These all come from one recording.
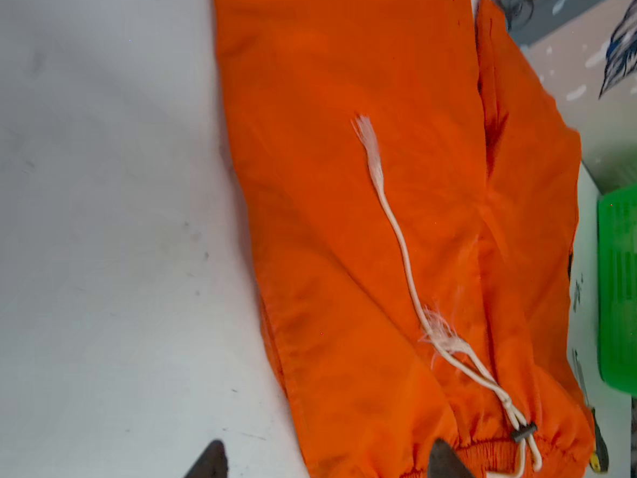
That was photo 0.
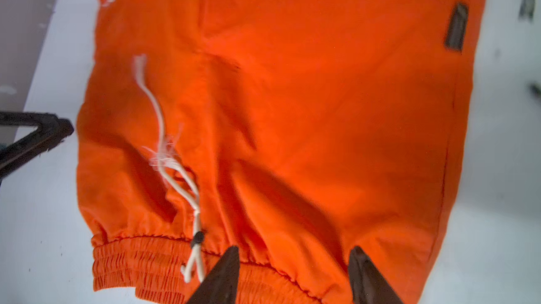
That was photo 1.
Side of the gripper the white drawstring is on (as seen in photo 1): left
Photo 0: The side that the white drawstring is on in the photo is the right.
